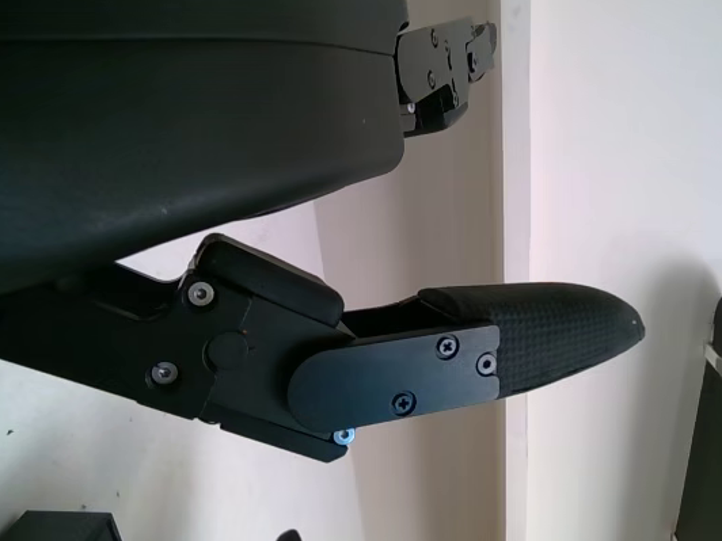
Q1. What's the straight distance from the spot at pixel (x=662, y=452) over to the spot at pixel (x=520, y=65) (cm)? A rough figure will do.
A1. Taking depth into account, the spot at pixel (x=662, y=452) and the spot at pixel (x=520, y=65) are 43cm apart.

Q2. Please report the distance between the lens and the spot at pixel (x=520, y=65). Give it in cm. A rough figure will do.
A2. The estimated depth of the spot at pixel (x=520, y=65) from the camera is 43cm.

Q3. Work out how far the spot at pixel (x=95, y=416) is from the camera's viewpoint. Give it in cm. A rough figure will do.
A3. The estimated depth of the spot at pixel (x=95, y=416) from the camera is 21cm.

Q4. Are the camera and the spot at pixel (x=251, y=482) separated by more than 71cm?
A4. No

